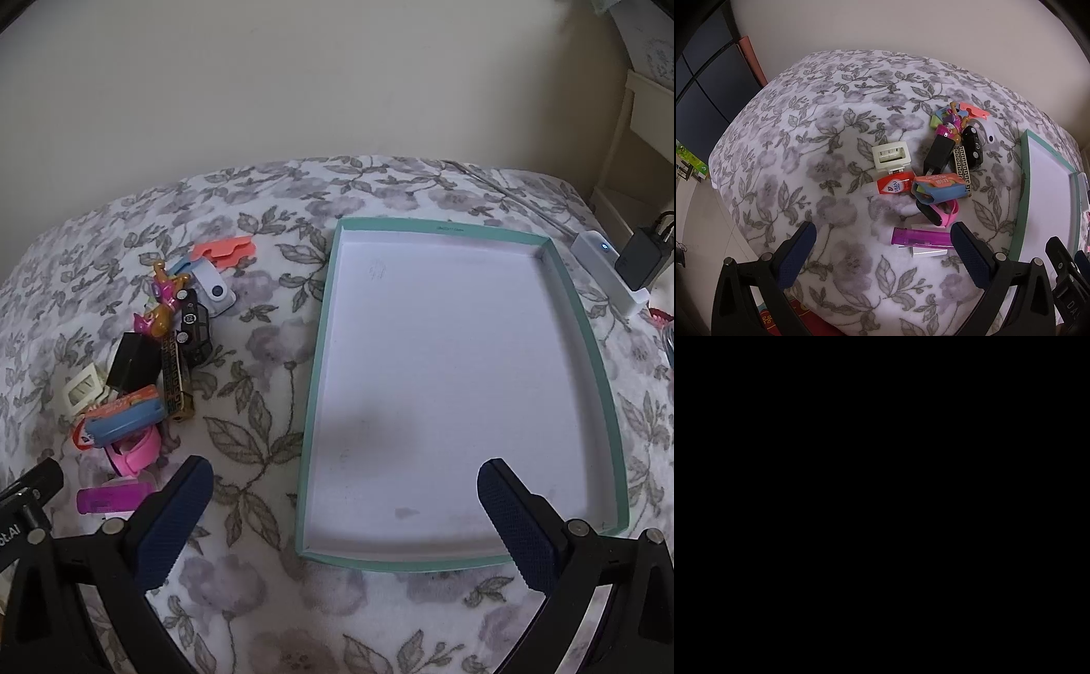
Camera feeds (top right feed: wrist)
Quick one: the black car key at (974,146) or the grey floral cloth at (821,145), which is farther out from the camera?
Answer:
the grey floral cloth
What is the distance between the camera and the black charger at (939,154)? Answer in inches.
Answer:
7.9 inches
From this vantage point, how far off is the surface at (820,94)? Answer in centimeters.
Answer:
34.6 centimeters
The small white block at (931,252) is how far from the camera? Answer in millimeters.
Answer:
171 millimeters
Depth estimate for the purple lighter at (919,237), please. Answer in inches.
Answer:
6.3 inches
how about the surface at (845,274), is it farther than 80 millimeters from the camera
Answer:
yes
